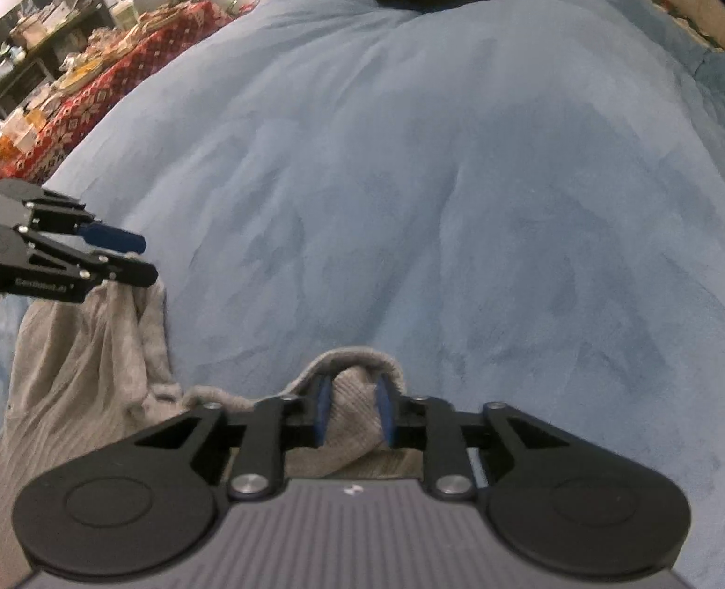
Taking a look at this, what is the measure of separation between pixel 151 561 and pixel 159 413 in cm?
15.9

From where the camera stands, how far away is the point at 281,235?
0.236 meters

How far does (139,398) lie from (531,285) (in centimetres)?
23.4

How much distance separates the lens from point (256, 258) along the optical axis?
232mm

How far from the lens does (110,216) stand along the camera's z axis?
0.944 ft

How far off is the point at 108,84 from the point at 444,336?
138.0 centimetres

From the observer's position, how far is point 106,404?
18.2 centimetres

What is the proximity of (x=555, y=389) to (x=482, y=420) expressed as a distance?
98 millimetres

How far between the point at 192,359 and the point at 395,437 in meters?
0.175

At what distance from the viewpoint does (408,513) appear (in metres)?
0.048

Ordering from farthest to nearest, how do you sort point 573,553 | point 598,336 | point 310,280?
1. point 310,280
2. point 598,336
3. point 573,553

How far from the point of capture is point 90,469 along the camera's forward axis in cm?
4.7

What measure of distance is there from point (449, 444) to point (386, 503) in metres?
0.025

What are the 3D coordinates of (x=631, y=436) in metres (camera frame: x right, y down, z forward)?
(0.137, 0.071, 0.127)

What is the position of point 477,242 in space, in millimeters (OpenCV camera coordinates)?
(69, -31, 200)

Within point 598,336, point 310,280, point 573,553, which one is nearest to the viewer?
point 573,553

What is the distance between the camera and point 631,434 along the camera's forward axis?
127 millimetres

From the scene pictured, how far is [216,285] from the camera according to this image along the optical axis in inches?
9.07

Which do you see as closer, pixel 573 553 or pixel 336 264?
pixel 573 553

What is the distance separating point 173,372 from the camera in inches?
8.36

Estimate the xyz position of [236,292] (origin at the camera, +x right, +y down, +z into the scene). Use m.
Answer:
(-0.085, -0.002, 0.225)
